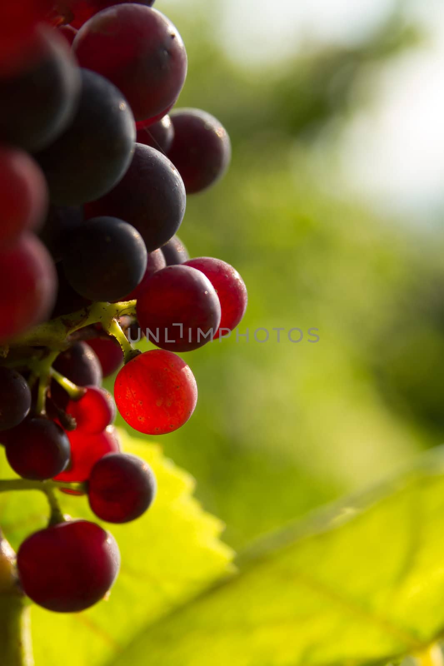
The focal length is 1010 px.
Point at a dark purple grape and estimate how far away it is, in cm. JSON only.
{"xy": [91, 145], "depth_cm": 12.1}
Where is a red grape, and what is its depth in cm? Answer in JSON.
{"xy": [135, 56], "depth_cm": 13.3}
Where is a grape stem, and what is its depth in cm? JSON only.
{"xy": [72, 324], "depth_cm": 14.2}
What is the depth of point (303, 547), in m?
0.139
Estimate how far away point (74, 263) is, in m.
0.133
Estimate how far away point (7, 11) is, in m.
0.100
